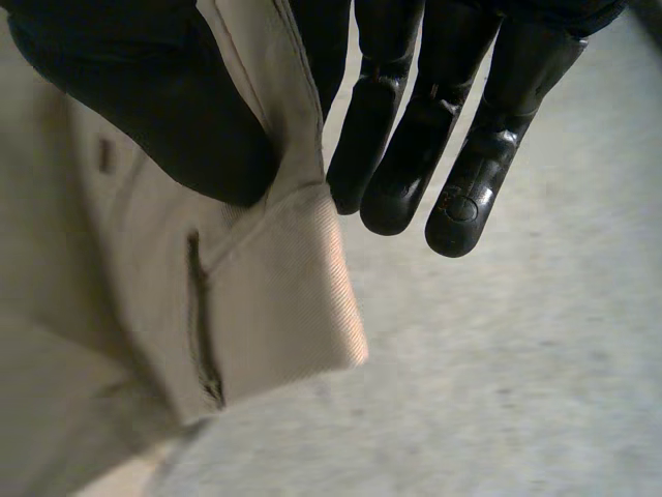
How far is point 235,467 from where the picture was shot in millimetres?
557

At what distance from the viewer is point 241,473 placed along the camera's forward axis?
556 mm

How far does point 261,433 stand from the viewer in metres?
0.575

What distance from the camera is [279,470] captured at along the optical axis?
0.563 metres

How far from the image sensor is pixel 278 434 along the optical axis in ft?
1.891

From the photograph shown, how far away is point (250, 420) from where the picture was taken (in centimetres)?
57.7
